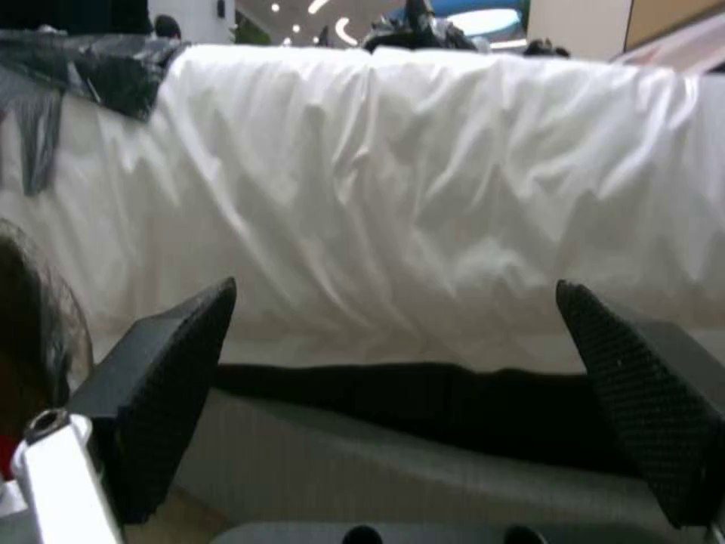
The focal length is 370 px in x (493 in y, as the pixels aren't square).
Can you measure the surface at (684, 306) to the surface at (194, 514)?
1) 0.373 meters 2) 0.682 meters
2) 0.682 meters
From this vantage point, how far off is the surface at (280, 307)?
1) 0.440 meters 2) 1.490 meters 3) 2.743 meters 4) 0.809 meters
1) 0.440 meters
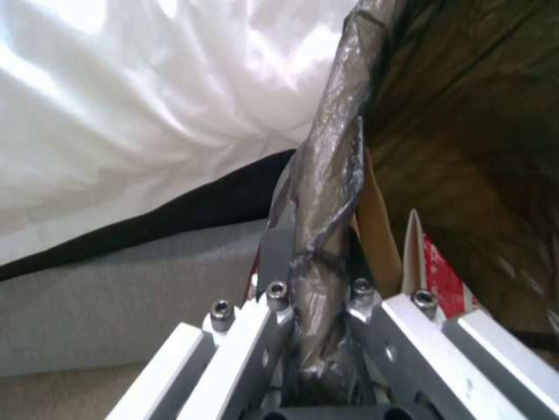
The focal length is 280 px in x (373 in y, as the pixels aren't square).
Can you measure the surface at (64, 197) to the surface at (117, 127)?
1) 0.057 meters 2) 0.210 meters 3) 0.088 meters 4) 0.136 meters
3) 0.088 meters
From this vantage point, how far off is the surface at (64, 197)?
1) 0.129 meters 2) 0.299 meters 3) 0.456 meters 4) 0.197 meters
2) 0.299 meters
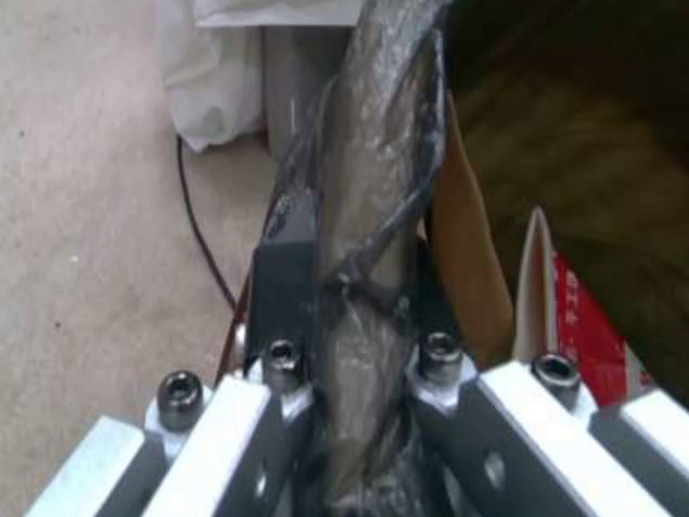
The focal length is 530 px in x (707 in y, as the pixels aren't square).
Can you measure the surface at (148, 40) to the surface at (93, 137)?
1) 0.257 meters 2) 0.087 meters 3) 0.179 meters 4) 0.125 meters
1) 0.257 meters
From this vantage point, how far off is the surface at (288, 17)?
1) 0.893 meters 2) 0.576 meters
2) 0.576 meters
